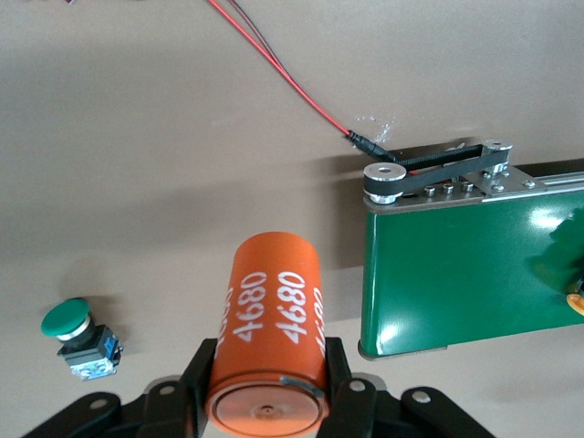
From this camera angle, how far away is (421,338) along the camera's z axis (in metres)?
0.311

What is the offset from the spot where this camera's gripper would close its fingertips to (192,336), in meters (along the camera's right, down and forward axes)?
(-0.097, 0.056, 0.202)

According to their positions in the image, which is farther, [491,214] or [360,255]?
[360,255]

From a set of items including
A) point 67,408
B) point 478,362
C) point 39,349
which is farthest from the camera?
point 478,362

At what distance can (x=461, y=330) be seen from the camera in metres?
0.314

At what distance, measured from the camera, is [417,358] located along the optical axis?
0.442m

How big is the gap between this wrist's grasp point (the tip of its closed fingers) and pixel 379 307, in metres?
0.146

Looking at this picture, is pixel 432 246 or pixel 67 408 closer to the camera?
pixel 67 408

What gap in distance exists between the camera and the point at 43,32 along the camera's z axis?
21.9cm

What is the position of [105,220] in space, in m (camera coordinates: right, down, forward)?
(-0.155, -0.002, 0.288)

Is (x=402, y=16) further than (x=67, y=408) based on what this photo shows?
Yes

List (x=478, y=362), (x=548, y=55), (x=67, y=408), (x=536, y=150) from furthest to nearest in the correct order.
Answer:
(x=478, y=362), (x=536, y=150), (x=548, y=55), (x=67, y=408)

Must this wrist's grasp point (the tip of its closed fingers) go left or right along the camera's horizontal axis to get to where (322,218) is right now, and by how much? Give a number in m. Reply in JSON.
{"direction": "right", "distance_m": 0.035}

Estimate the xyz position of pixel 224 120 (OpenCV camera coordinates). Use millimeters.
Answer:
(-53, -76, 262)

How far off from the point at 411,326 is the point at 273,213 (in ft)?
0.504

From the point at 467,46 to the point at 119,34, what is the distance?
0.243 m

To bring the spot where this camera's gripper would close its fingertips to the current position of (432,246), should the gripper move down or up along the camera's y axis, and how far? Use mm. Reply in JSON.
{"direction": "up", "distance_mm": 45}

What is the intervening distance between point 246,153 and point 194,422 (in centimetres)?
19.9

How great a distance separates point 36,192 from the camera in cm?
26.8

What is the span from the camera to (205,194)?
0.949 ft

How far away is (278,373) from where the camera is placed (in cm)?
11.4

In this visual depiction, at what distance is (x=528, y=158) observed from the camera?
316 millimetres

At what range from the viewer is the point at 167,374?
1.279ft

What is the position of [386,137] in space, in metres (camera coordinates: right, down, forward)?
(0.074, -0.070, 0.287)

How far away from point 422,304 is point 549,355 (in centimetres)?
33.1

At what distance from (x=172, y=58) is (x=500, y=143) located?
247 mm

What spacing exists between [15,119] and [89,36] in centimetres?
8.0
